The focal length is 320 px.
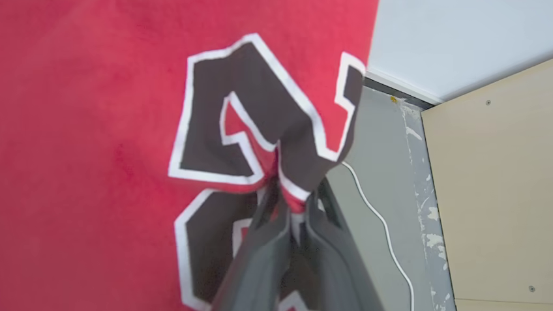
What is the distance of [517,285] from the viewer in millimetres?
720

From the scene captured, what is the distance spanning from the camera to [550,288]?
661 millimetres

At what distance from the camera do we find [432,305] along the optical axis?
77.8cm

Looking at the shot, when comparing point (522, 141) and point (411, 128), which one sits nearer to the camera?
point (522, 141)

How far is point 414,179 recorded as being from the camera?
35.01 inches

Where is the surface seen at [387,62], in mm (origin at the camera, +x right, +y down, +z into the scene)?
(265, -224, 747)

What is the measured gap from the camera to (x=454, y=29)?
0.644m

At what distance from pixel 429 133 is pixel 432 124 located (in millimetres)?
30

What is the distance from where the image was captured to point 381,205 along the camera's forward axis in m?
0.779

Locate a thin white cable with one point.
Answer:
(388, 237)

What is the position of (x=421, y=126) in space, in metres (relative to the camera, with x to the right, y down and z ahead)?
(0.473, -0.098, 1.002)

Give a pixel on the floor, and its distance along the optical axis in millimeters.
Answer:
(377, 147), 839 millimeters

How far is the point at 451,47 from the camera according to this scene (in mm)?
700

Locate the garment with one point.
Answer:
(34, 128)

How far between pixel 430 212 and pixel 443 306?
0.861 feet

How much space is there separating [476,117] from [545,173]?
0.768ft

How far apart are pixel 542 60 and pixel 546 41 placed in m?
0.086

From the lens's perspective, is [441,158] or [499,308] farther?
[441,158]

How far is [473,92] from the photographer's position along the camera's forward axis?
34.33 inches
